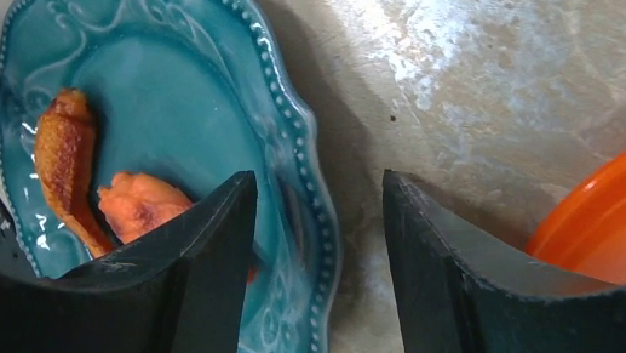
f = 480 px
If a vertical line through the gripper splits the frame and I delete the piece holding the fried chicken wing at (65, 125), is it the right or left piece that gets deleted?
left
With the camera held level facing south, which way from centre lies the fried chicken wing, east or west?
east
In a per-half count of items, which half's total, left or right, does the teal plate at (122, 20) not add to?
right
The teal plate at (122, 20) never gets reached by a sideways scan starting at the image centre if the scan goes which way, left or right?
right
